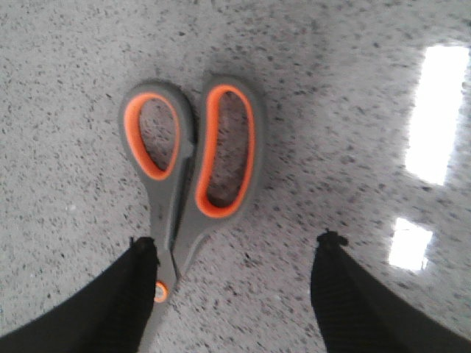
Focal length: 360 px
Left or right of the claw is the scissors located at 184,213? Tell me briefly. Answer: To bring the tool in line with the scissors located at 184,213, nudge it left.
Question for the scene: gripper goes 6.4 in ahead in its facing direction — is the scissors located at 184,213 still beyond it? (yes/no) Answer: No.
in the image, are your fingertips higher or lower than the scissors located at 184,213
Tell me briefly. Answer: In the image, the fingertips appear lower than the scissors located at 184,213.
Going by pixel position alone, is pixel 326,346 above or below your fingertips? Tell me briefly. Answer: In the image, pixel 326,346 is below the fingertips.
